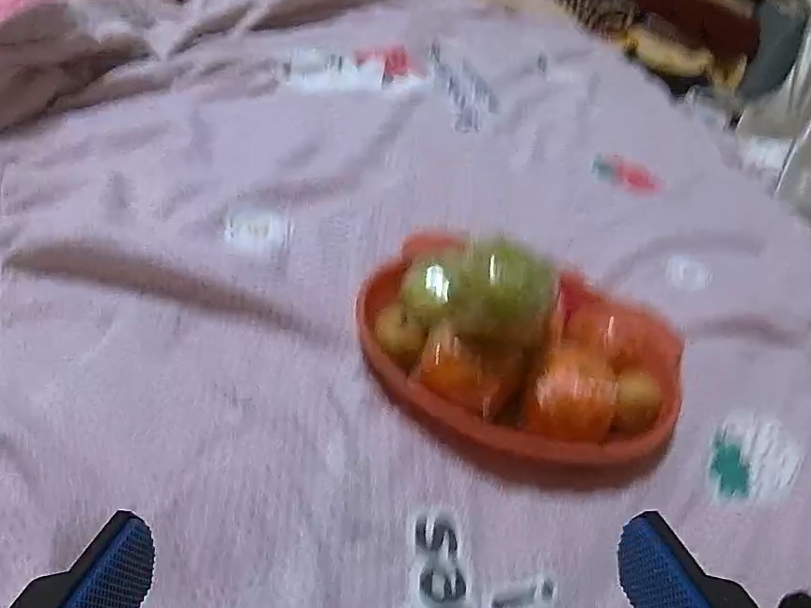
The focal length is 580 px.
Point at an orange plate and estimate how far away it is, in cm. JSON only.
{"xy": [381, 287], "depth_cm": 26.4}
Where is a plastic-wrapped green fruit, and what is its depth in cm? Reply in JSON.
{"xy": [506, 287], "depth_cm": 21.2}
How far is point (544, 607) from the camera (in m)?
0.19
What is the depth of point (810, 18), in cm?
117.5
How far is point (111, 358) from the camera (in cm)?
22.0
